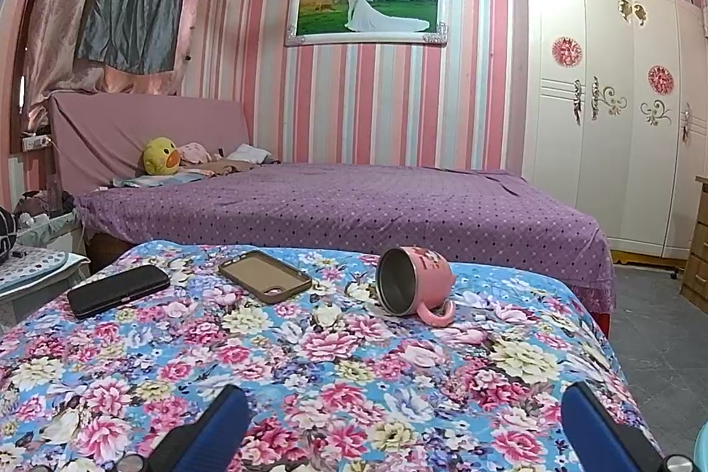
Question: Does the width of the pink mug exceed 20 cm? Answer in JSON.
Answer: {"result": false}

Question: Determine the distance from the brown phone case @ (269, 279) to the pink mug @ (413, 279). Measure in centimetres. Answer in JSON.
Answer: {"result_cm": 20.5}

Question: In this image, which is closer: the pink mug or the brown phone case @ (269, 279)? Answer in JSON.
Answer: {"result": "pink mug"}

